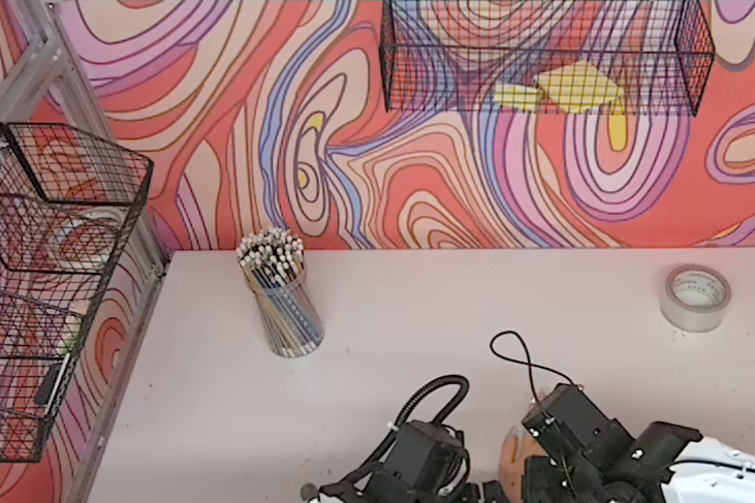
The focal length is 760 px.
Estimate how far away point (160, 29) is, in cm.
97.6
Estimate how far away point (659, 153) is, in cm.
114.2
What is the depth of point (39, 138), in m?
0.937
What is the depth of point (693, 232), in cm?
124.8
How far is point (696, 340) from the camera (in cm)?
112.6
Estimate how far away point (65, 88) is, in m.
0.994
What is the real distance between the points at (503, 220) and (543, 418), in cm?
59.5
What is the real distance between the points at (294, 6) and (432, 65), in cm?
19.0
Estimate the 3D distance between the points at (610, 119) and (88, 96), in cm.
71.9
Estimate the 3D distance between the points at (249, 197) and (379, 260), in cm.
22.7
